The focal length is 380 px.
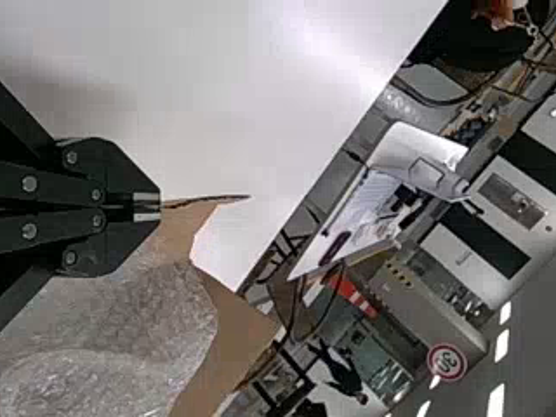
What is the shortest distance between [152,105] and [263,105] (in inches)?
4.61

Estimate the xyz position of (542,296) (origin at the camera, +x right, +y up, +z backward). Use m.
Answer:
(4.802, -1.598, -6.372)

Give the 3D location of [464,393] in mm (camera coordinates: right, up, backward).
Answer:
(3127, -3109, -6008)

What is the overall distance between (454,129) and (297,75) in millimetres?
4482

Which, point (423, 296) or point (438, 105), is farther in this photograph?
point (423, 296)

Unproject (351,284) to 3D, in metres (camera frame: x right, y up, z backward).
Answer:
(0.969, -0.986, -4.840)

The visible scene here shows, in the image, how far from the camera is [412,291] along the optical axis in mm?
7623

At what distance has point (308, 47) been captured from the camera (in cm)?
37.0

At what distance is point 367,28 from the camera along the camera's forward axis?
403 millimetres

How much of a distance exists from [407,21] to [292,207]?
0.291 m

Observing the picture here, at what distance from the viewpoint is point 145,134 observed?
1.047 ft

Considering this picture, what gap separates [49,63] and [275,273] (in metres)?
1.851

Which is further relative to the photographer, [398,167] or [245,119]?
[398,167]

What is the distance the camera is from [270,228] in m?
0.567

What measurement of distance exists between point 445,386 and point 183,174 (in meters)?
8.546

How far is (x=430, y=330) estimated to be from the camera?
7492 mm

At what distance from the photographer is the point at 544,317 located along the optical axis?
18.342 ft

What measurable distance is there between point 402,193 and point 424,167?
0.121 meters

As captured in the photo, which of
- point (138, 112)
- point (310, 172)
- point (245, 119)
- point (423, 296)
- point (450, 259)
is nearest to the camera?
point (138, 112)

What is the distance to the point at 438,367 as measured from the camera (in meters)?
4.449

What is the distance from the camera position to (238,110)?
369mm

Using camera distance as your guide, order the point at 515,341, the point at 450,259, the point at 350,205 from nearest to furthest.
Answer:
1. the point at 350,205
2. the point at 515,341
3. the point at 450,259
